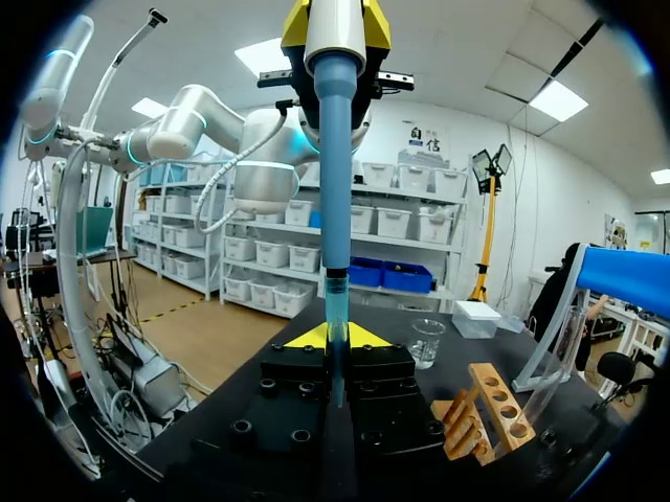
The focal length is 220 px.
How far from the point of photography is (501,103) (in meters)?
1.560

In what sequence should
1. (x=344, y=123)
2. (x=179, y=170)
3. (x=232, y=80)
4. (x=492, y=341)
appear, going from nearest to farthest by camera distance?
(x=344, y=123) < (x=492, y=341) < (x=232, y=80) < (x=179, y=170)

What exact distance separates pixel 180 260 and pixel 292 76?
9.926 feet

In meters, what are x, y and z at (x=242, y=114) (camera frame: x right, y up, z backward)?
(-1.439, 1.932, -2.637)

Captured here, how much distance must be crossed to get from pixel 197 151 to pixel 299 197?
2.131 metres

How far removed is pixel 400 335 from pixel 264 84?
54.0 cm

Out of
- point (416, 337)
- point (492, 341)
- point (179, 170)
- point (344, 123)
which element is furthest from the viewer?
point (179, 170)

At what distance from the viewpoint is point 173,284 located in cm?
236.0

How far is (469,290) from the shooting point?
2123 millimetres

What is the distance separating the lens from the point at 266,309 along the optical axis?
6.689ft

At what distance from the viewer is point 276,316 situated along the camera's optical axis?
2148 mm

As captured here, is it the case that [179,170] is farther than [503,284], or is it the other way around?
[179,170]

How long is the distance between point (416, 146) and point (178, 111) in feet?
7.745

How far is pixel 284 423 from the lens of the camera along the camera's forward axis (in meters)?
0.052

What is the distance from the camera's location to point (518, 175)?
1902mm

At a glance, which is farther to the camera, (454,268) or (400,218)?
(454,268)

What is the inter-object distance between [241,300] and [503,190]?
10.279 ft

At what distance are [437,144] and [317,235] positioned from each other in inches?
67.30

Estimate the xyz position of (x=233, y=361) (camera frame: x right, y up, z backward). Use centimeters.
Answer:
(-74.3, -82.3, -127.3)

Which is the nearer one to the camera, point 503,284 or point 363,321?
point 363,321

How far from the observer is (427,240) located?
1.743 meters

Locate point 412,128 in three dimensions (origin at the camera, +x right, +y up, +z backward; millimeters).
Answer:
(842, 1336, -2183)

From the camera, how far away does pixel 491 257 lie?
6.698 feet
